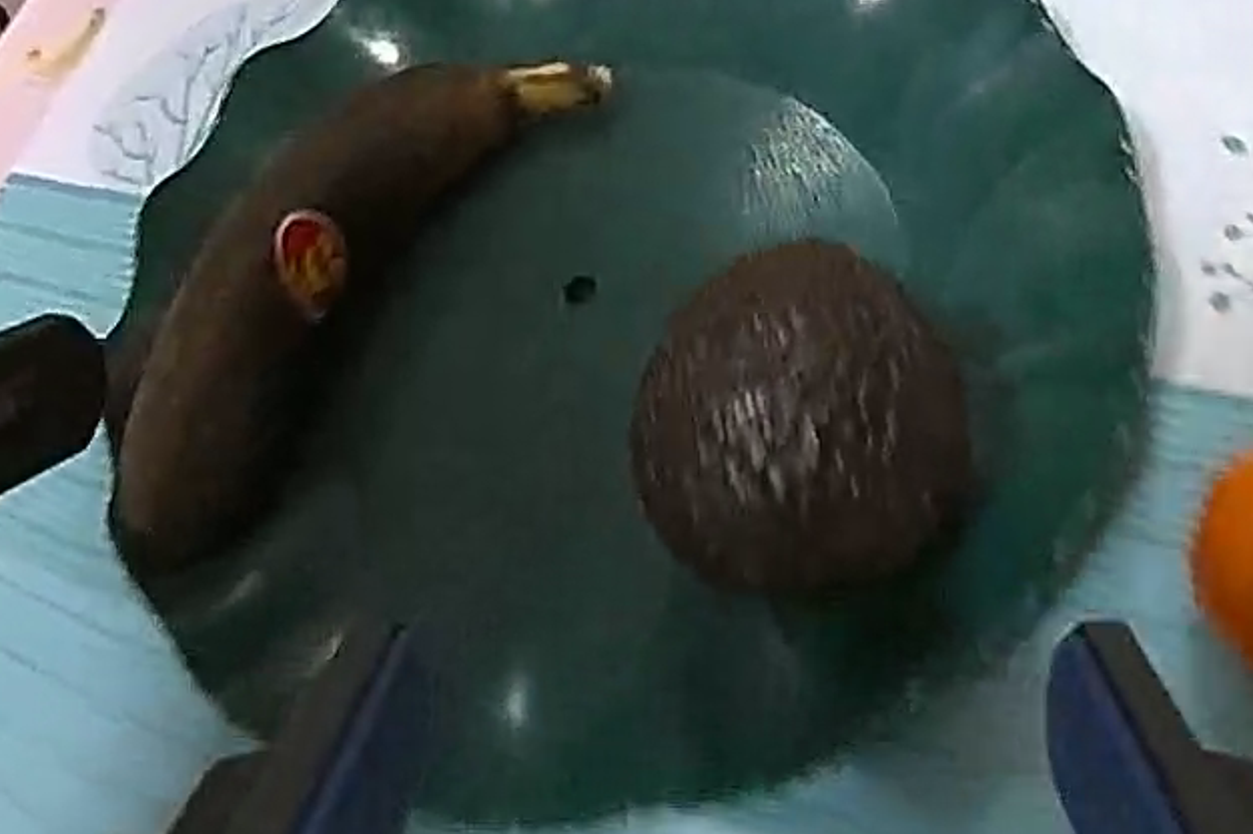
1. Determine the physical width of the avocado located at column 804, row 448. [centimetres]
5.8
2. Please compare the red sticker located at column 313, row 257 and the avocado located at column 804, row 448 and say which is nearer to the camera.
avocado
